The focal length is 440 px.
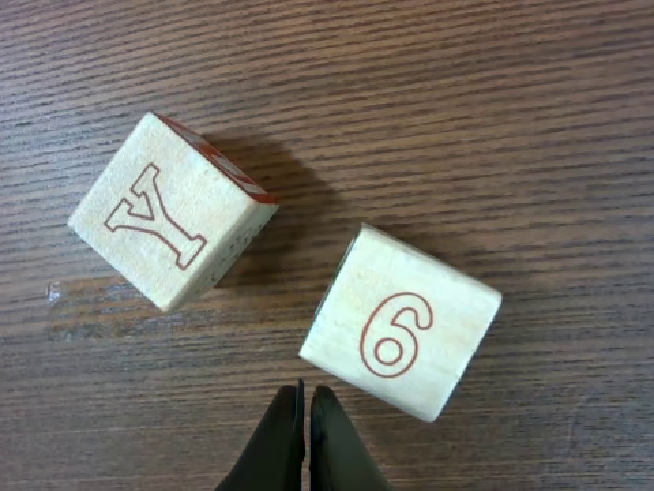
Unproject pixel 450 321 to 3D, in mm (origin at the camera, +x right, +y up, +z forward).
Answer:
(23, -14, 86)

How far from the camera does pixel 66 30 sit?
0.117 metres

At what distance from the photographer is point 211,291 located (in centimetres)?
11.9

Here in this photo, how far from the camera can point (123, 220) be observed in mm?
89

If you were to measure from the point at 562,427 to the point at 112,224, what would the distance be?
0.389ft

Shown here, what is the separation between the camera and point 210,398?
0.122 metres

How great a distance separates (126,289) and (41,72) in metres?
0.065

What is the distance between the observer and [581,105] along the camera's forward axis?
0.357ft

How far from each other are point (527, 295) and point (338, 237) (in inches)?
1.95

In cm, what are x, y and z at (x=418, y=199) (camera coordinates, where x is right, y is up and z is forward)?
(2.3, 1.2, 11.3)

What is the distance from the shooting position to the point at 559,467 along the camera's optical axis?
0.116 m

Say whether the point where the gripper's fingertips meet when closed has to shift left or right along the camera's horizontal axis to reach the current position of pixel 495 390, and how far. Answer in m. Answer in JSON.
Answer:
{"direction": "right", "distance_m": 0.048}

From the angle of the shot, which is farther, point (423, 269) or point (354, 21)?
point (354, 21)

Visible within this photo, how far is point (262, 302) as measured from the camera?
118 mm

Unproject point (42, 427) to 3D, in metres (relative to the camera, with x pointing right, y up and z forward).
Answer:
(-0.084, -0.054, 0.126)

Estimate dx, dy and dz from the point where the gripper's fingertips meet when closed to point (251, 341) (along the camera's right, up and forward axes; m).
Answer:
(-0.016, 0.009, 0.025)

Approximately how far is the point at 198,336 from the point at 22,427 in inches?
2.49

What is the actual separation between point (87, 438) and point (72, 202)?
69mm

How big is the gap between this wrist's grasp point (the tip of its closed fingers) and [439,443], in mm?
45

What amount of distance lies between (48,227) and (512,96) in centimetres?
12.9

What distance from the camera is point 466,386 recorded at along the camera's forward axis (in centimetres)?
11.6

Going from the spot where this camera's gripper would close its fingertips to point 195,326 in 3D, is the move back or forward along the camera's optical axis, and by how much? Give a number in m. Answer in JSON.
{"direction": "forward", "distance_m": 0.026}

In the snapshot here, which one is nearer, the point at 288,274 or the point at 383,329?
the point at 383,329

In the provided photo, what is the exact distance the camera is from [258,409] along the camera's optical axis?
0.396ft

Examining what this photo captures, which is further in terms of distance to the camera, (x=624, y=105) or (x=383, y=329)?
(x=624, y=105)
